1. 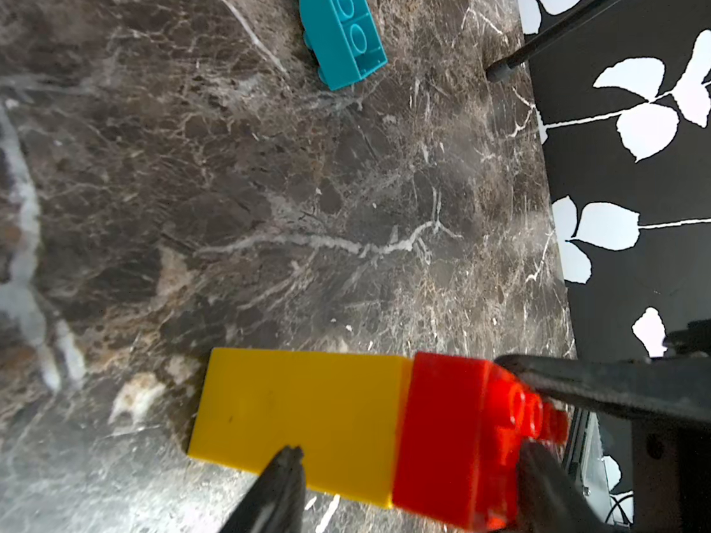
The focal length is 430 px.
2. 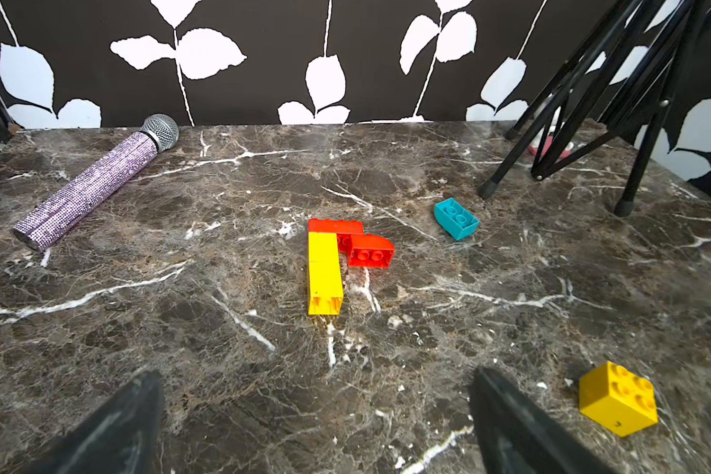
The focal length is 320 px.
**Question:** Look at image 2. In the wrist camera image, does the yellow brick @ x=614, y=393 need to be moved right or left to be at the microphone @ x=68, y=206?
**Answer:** Left

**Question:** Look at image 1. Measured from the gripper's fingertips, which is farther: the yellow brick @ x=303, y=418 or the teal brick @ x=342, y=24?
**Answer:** The teal brick

